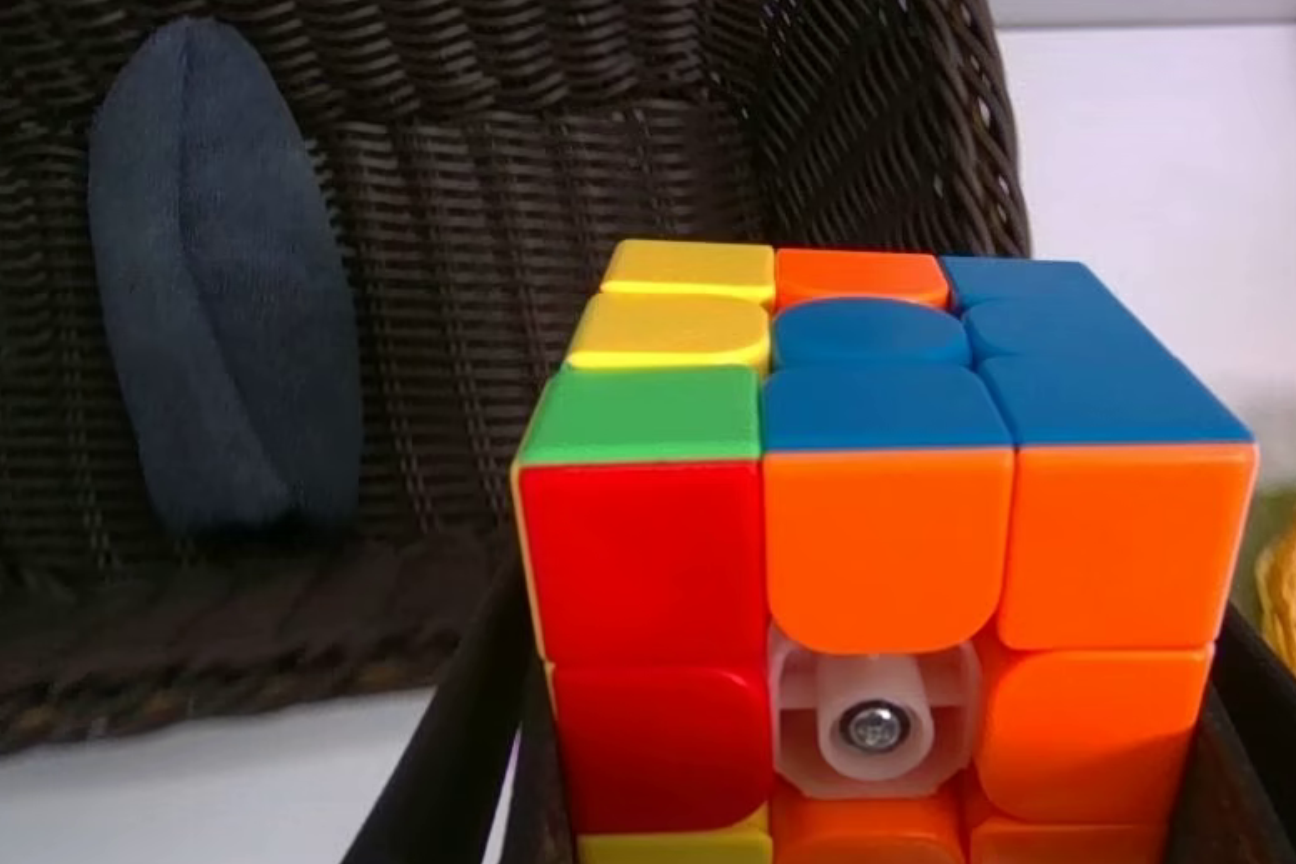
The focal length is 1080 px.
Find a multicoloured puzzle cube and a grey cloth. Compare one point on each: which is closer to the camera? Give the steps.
Multicoloured puzzle cube: pixel (888, 471), depth ≈ 8.8 cm
Grey cloth: pixel (214, 242), depth ≈ 25.3 cm
Depths: 8.8 < 25.3
Closer: multicoloured puzzle cube
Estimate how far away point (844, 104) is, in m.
0.286
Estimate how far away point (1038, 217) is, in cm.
35.7
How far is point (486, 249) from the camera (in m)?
0.318
